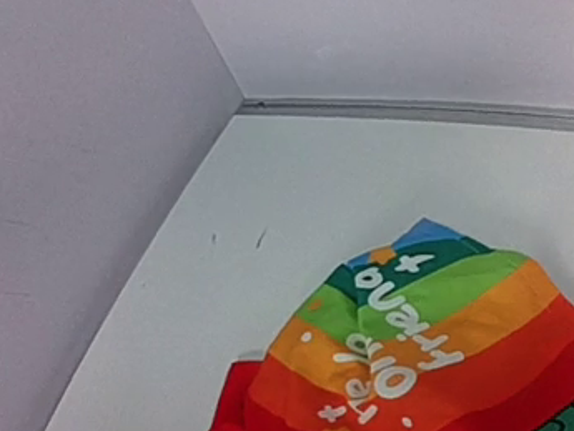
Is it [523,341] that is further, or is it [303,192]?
[303,192]

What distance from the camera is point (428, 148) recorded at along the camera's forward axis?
599 millimetres

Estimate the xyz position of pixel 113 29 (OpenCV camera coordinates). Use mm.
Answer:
(-204, -215, 626)

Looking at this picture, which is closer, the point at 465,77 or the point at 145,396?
the point at 145,396

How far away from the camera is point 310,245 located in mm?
578

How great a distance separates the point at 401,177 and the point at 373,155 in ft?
0.172

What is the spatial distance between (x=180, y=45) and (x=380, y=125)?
27.7 cm

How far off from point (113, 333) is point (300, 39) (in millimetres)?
408

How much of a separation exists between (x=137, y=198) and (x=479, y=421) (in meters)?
0.496

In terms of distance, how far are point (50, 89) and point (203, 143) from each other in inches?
9.70

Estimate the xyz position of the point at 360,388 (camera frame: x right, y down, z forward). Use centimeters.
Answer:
(4.7, 11.5, 36.6)

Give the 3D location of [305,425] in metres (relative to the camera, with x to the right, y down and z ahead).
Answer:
(0.010, 0.142, 0.372)

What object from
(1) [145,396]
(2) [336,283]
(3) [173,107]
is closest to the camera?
(2) [336,283]

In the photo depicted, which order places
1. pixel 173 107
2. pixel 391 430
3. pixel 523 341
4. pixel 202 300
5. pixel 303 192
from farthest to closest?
pixel 173 107
pixel 303 192
pixel 202 300
pixel 523 341
pixel 391 430

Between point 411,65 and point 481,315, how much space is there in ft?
1.139

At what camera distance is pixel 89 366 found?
0.597 meters

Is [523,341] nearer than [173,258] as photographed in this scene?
Yes

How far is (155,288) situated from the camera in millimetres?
632

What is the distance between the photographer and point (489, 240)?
49.4 cm

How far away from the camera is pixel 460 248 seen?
43.7 centimetres

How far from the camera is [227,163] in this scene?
0.725 metres

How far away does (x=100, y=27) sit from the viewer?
609 mm

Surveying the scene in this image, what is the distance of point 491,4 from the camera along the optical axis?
1.709 feet
